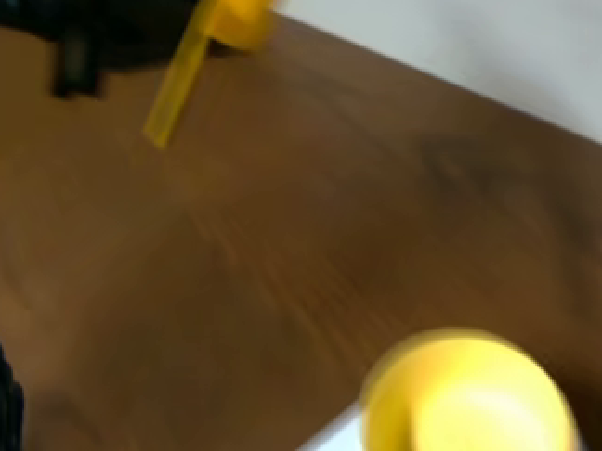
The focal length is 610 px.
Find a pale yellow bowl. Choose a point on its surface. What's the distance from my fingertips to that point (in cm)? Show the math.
Where the fingertips would meet: pixel (295, 386), depth: about 9.5 cm
Pale yellow bowl: pixel (471, 425), depth: about 38.0 cm
Ahead = object depth - fingertip depth = 38.0 - 9.5 = 28.5 cm
Right of the fingertips: about 11.1 cm
Down from the fingertips: about 13.0 cm
Distance = sqrt(ahead^2 + right^2 + down^2) = sqrt(28.5^2 + 11.1^2 + 13.0^2) = 33.2 cm
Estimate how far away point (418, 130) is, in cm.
69.2
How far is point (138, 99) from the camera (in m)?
0.938
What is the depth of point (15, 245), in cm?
73.8
